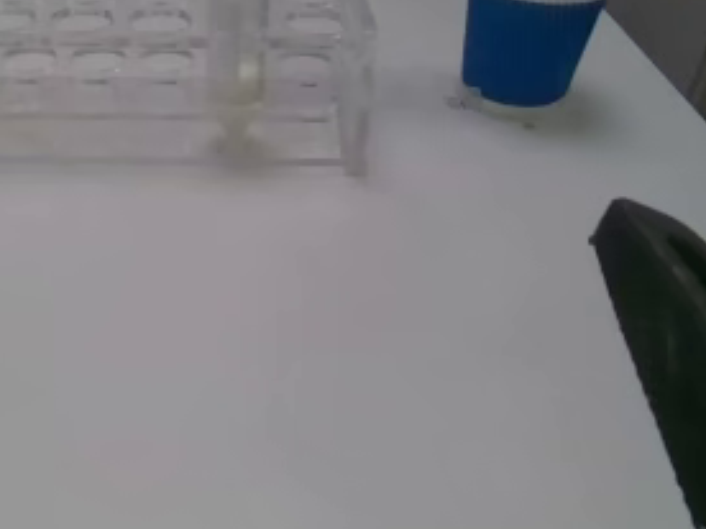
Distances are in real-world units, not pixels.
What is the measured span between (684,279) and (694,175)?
0.364 m

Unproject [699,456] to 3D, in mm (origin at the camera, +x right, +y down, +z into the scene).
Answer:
(39, 22, 104)

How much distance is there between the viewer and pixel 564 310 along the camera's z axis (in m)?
0.356

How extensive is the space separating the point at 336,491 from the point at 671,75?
5.256 ft

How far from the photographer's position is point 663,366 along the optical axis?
11.2 cm

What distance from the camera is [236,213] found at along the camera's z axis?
0.382 metres

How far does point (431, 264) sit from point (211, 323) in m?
0.101

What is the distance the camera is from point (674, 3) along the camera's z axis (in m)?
1.629

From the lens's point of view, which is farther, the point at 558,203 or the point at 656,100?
the point at 656,100

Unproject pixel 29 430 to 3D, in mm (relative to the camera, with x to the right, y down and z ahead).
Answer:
(-112, 58, 275)

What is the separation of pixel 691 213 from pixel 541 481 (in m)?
0.189

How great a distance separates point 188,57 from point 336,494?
0.715ft

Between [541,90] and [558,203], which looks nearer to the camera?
[558,203]

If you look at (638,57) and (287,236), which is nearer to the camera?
(287,236)

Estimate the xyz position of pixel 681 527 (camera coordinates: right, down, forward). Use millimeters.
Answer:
(101, 83, 283)

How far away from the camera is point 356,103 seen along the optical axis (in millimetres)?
404

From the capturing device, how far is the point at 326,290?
348mm

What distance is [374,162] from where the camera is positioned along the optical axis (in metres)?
0.429

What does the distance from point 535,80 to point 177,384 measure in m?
0.269

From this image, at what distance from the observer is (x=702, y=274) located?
0.112 metres

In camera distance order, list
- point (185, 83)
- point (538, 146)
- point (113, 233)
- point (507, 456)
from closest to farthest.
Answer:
1. point (507, 456)
2. point (113, 233)
3. point (185, 83)
4. point (538, 146)

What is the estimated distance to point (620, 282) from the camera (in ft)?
0.407

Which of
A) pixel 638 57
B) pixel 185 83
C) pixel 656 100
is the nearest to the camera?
pixel 185 83
